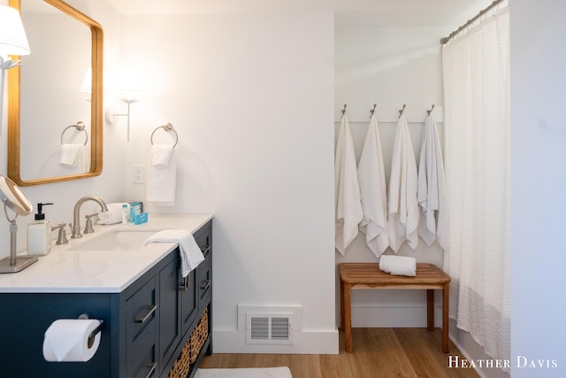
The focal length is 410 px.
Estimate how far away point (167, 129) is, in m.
2.72
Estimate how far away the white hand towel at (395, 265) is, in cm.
275.0
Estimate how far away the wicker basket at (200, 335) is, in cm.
241.0
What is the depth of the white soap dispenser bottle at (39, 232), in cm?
163.3
